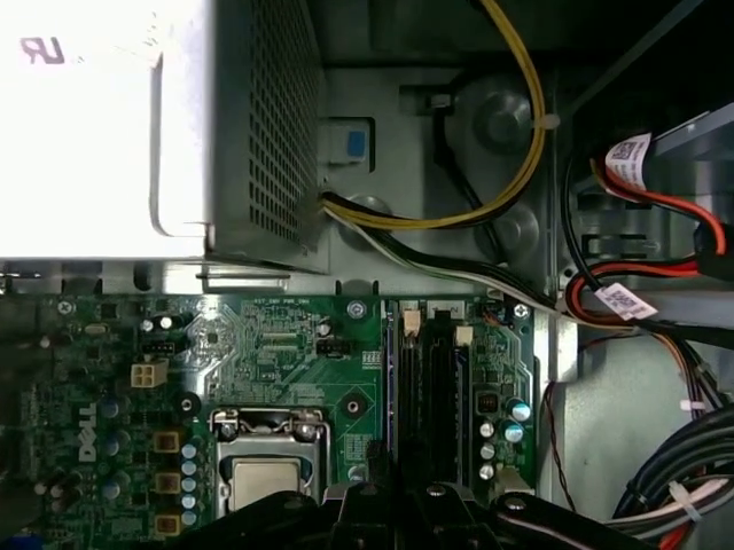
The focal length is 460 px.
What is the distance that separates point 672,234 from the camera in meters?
0.204

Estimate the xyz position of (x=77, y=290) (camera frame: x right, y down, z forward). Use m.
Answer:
(-0.134, 0.004, 0.210)

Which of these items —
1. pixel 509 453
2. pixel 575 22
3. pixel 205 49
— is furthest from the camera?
pixel 509 453

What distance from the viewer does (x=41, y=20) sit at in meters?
0.062

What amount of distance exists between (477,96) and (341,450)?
174 millimetres

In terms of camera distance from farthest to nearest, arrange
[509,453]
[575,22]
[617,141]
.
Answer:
1. [509,453]
2. [575,22]
3. [617,141]

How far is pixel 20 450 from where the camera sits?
0.675 feet

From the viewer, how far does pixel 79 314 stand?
0.206m

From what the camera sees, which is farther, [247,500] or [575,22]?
[247,500]

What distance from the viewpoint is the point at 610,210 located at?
0.205 meters

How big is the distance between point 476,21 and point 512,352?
0.137 m

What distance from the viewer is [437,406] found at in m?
0.192

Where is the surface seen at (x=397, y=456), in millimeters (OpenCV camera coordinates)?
(9, 52, 133)

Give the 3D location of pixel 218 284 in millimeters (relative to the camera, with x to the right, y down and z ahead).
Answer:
(-67, 2, 207)

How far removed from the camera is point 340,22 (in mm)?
171

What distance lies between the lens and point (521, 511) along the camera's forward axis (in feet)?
0.305

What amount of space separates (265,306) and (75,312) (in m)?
0.088

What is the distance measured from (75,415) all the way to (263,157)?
18.2cm

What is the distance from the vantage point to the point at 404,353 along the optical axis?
19.5 centimetres

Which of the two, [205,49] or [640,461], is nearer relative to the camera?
[205,49]

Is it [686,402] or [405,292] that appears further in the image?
[405,292]

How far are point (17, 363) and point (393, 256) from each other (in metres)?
0.172
